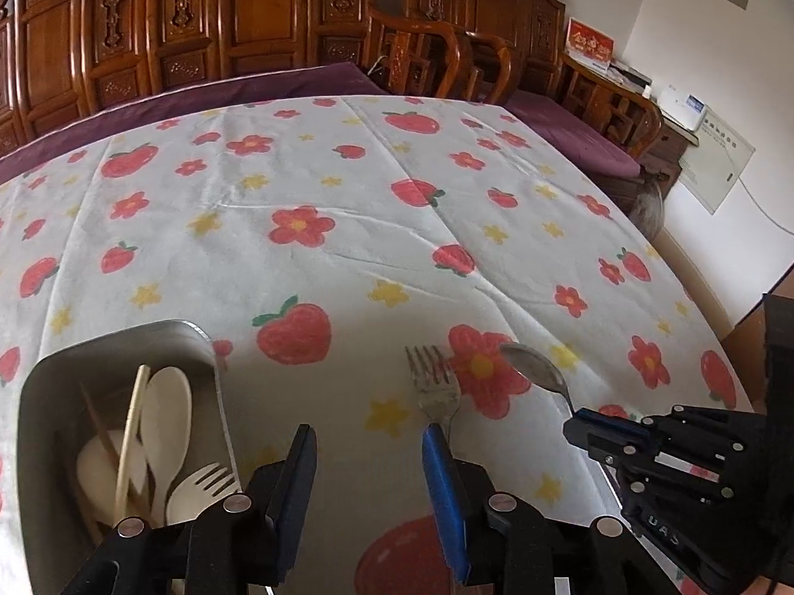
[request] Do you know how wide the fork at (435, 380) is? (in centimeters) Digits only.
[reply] 3
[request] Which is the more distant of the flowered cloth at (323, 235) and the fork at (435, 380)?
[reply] flowered cloth
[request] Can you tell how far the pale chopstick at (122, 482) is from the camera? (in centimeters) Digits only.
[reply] 14
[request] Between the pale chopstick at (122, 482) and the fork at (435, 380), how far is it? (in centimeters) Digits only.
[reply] 19
